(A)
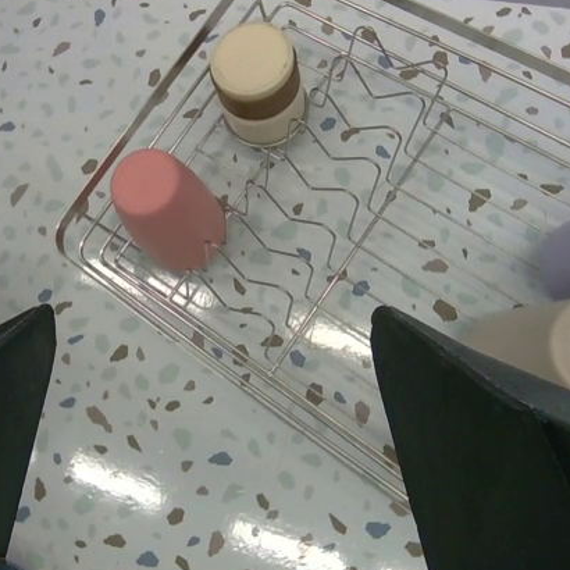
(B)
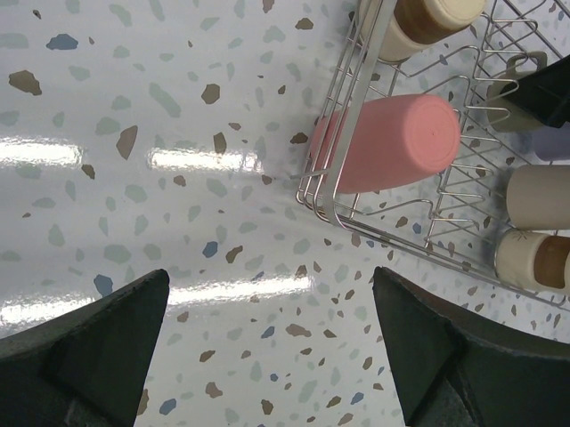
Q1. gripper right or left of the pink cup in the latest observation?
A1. Left

